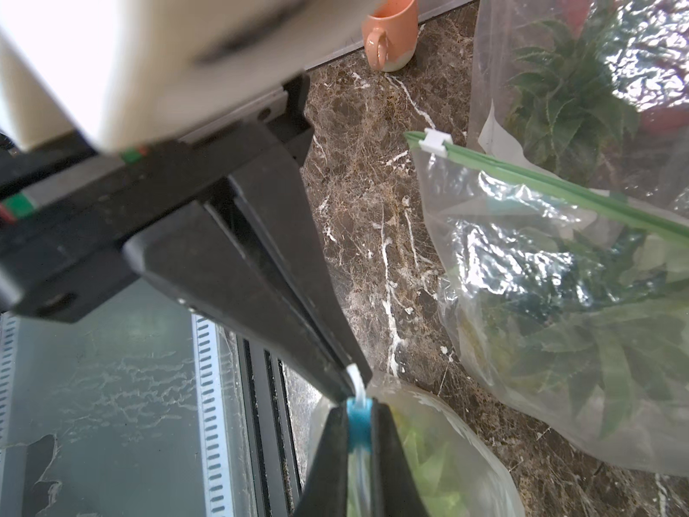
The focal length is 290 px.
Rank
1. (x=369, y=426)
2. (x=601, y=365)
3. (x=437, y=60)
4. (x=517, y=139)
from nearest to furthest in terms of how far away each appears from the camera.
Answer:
(x=369, y=426), (x=601, y=365), (x=517, y=139), (x=437, y=60)

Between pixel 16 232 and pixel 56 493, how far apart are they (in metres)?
0.60

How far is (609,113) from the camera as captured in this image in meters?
0.17

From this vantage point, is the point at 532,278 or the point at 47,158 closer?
the point at 47,158

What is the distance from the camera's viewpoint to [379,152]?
460 millimetres

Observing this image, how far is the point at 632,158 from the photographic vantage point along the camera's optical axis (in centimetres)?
16.4

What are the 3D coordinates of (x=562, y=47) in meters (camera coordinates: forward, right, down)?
(0.178, 0.140, -0.127)

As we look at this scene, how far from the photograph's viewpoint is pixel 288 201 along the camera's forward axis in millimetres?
88

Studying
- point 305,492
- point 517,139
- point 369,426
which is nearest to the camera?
point 305,492

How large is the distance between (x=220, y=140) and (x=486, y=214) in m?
0.12

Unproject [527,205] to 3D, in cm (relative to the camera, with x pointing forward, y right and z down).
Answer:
(13.0, 8.6, -2.3)

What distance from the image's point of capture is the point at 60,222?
6.5cm

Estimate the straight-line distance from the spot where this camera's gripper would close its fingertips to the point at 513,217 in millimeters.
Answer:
110

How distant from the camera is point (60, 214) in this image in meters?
0.07

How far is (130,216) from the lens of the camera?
0.229 feet

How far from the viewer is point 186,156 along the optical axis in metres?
0.08

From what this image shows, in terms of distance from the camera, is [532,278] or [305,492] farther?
[532,278]

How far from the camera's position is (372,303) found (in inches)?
15.79

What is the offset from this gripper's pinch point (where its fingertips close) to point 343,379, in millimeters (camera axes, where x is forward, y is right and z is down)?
(3, -5, -12)

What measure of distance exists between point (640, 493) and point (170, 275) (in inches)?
18.34

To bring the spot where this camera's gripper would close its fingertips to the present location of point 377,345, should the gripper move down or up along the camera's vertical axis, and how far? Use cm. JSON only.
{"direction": "down", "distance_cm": 5.8}

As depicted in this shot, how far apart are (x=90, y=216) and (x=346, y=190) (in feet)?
1.33

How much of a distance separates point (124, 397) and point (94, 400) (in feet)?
0.18

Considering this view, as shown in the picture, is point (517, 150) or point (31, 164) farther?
point (517, 150)

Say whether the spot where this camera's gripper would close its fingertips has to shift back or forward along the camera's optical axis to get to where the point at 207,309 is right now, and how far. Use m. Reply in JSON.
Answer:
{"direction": "back", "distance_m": 0.018}

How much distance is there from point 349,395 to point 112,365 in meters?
0.53

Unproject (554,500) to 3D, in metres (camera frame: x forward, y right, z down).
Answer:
(0.300, 0.226, 0.243)
